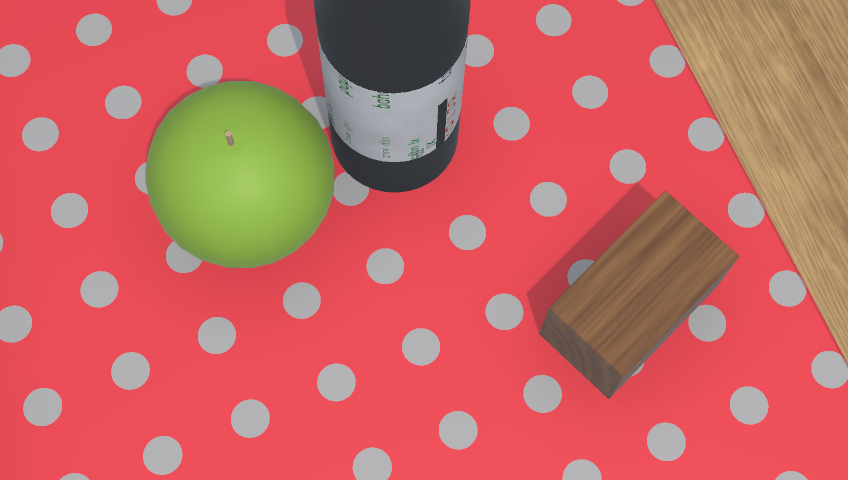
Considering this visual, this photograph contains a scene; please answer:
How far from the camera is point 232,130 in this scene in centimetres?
60.3

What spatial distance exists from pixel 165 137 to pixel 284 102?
52 millimetres

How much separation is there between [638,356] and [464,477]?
95 millimetres

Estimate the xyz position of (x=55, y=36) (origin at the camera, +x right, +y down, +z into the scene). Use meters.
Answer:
(-0.177, -0.098, 0.698)

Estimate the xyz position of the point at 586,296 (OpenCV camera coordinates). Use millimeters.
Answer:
(69, 24, 613)

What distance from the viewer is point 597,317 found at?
24.03 inches

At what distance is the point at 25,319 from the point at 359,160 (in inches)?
6.57

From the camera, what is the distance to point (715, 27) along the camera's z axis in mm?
1685

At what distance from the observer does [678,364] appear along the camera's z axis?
0.652 m

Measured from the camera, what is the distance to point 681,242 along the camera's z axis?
62.1 centimetres

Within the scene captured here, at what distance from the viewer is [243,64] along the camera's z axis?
695mm

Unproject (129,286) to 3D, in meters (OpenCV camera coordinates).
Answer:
(-0.134, 0.021, 0.660)

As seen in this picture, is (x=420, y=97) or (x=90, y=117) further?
(x=90, y=117)

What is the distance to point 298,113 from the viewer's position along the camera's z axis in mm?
620

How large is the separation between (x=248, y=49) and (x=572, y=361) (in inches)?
8.46

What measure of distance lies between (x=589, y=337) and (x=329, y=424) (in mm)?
123

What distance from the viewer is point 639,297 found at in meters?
0.613

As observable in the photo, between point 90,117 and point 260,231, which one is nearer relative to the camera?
point 260,231

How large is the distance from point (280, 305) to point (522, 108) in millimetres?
148

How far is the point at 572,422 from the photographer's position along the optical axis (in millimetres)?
644

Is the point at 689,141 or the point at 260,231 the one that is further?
the point at 689,141
